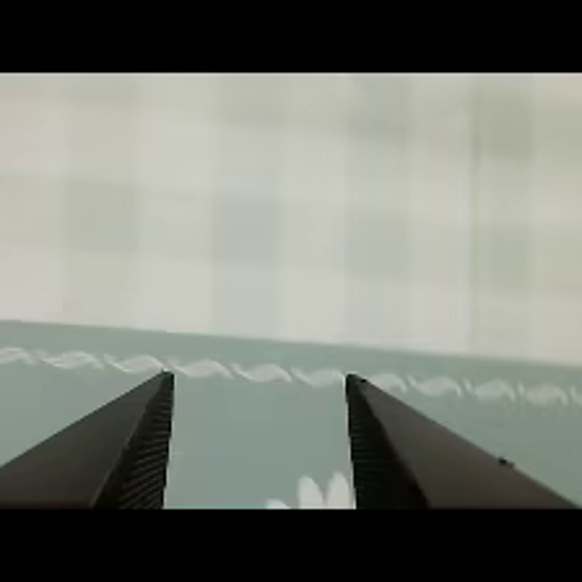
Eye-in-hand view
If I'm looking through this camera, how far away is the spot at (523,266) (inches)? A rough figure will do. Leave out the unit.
15

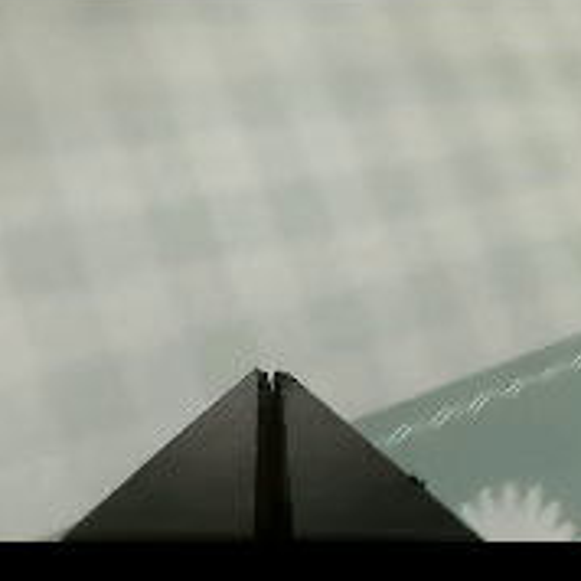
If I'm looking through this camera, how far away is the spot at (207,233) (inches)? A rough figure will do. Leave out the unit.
18

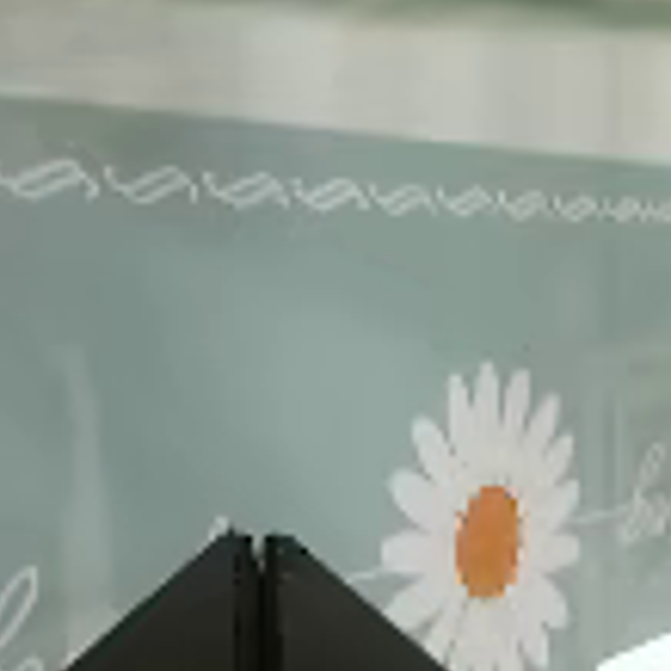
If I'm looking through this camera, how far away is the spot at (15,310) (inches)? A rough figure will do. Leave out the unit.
13

